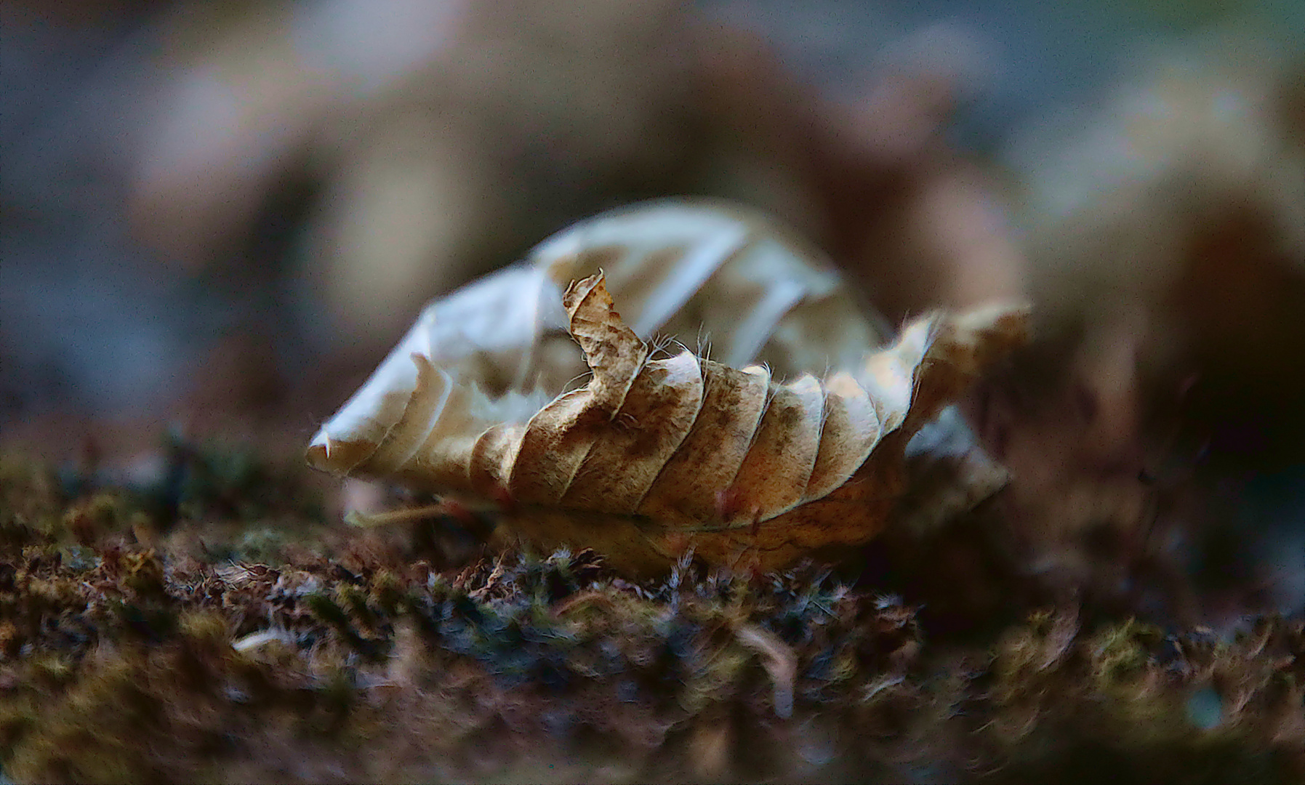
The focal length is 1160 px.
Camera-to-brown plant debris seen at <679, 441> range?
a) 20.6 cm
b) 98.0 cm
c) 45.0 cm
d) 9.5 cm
d) 9.5 cm
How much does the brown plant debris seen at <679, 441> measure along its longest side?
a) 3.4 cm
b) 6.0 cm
b) 6.0 cm
